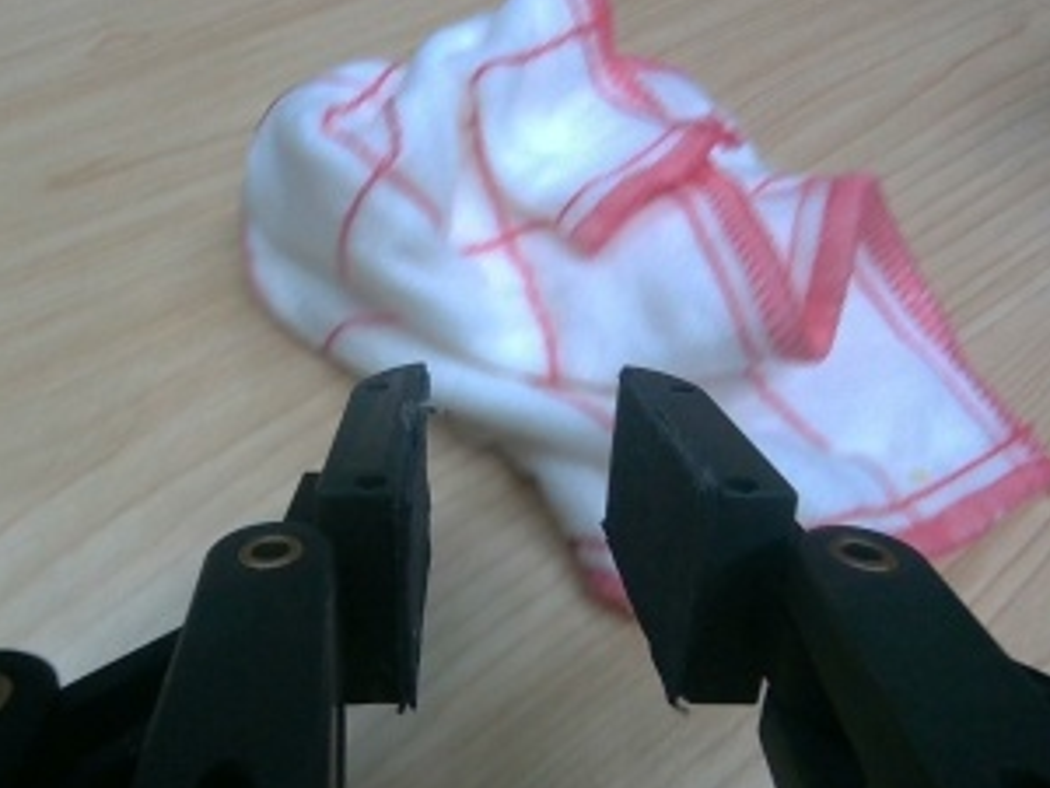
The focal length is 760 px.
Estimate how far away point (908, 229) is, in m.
0.203
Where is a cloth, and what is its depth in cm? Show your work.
Position in the image: (526, 222)
Opposite edges: (360, 65), (931, 555)
Size in the image = sqrt((931 - 360)^2 + (555 - 65)^2) = 752 px
Real size ≈ 15.6 cm
Depth = focal length * real size / size in the image = 760 * 15.6 / 752 = 15.8 cm
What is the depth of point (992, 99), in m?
0.234
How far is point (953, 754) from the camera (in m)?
0.049
